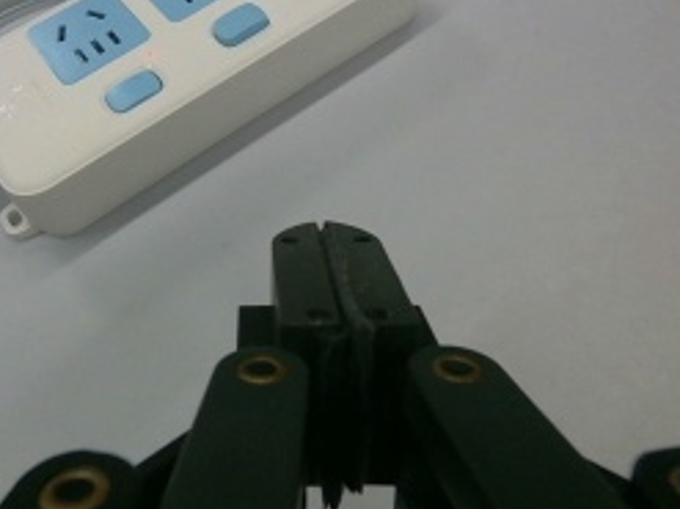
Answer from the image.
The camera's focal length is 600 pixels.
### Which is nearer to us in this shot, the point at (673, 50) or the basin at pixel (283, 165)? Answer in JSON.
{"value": null}

### Judging by depth only, is the point at (576, 166) nearer to the viewer than the point at (56, 364)? Answer in JSON.
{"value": false}

### Can you tell how far the point at (125, 204) is from the camera in inches? Answer in JSON.
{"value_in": 7.8}

### Locate the strip with one point. Answer in JSON.
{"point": [185, 53]}

